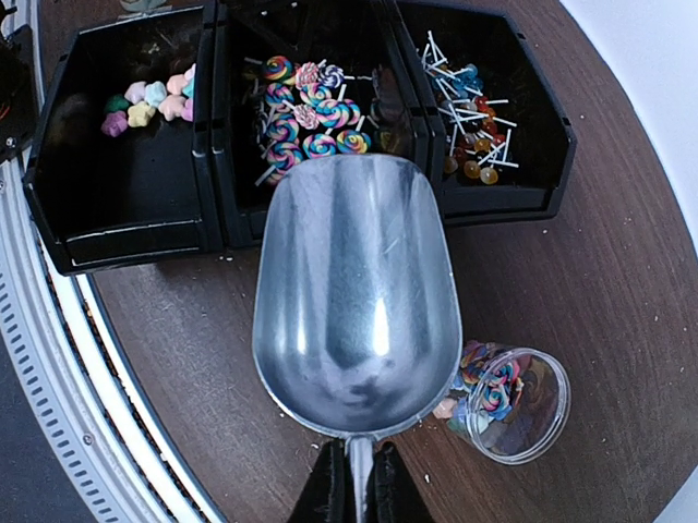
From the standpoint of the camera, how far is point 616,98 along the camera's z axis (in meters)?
0.406

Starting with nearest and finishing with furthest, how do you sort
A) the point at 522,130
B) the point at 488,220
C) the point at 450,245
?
the point at 488,220 < the point at 522,130 < the point at 450,245

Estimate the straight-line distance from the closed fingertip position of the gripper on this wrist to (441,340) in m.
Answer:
0.040

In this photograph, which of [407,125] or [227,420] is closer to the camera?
[407,125]

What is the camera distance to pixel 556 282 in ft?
1.140

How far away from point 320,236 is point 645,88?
58.5 cm

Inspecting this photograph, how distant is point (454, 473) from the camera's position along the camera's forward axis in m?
0.306

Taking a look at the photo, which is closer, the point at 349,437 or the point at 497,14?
the point at 349,437

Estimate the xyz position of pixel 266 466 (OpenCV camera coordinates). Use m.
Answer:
(-0.077, 0.181, 0.281)

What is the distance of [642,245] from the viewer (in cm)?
37.9

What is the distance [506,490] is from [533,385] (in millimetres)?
119

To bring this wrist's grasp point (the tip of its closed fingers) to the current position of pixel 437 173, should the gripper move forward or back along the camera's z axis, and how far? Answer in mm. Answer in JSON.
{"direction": "forward", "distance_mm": 122}

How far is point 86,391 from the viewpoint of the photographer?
0.856 feet

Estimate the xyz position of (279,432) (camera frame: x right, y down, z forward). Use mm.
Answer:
(-64, 147, 287)

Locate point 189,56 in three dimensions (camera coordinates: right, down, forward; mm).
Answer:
(-135, -166, 250)

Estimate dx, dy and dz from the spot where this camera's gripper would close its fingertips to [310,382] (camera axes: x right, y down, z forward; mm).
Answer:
(-13, -22, 0)

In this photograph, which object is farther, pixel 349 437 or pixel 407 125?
pixel 407 125

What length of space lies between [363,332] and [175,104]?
0.257 meters

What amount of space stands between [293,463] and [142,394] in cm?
14.6

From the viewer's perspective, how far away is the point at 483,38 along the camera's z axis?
0.283 meters

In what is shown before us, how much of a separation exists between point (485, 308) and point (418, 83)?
214mm

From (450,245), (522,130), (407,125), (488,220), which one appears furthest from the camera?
(450,245)

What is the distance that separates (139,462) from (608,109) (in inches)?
26.95

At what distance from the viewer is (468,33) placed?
277 mm

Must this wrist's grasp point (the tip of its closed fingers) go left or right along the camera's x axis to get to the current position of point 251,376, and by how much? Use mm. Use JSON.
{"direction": "left", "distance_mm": 88}

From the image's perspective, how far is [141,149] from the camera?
253 millimetres

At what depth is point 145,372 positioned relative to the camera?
0.275 m
